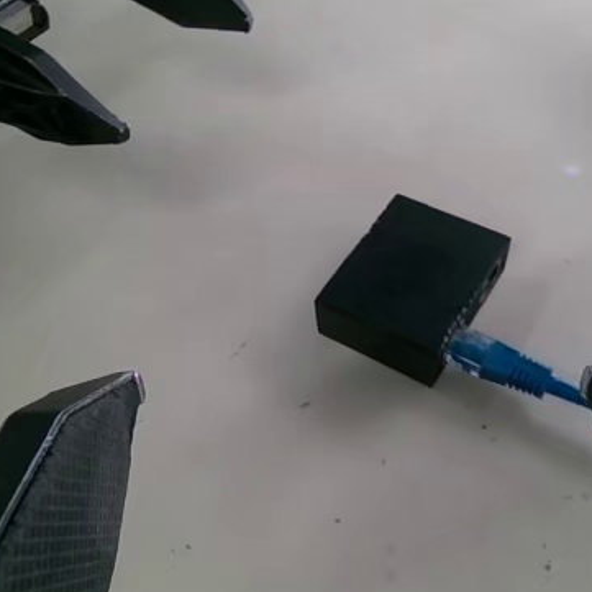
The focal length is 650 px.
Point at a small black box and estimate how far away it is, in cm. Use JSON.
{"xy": [423, 271], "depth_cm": 20.0}
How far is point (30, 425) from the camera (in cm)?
7.4
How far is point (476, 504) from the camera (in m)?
0.179
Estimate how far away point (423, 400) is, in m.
0.198
